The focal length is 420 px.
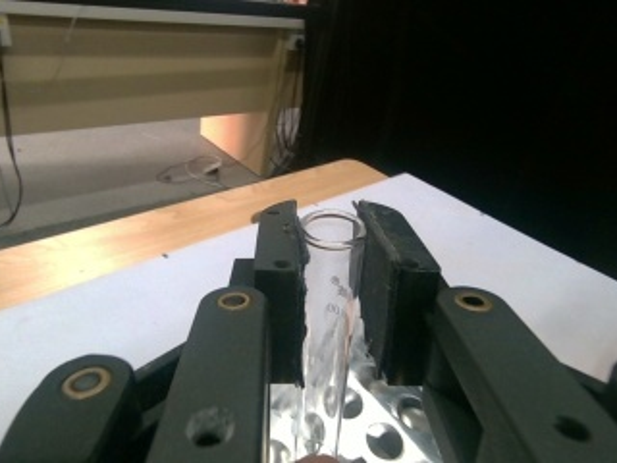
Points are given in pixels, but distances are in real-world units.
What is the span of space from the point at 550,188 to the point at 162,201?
1357 mm

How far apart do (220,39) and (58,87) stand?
23.76 inches

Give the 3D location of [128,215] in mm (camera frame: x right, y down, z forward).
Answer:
(-697, -63, 1579)

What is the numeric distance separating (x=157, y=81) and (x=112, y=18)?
27.3 centimetres

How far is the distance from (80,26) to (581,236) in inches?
59.40

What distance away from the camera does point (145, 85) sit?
1.474 m

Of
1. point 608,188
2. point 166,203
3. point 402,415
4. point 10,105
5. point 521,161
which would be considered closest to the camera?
point 402,415

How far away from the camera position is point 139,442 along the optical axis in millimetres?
59

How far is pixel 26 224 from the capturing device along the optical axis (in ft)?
4.653

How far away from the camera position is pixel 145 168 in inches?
75.23

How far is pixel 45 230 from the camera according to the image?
1.411 meters

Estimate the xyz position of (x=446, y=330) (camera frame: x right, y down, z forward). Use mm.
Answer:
(23, 16, 71)

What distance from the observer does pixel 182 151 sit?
2.118 meters

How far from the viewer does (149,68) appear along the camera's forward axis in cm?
144.9

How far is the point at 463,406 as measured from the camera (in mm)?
74

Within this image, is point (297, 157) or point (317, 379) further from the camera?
point (297, 157)

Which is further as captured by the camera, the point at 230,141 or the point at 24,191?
the point at 230,141
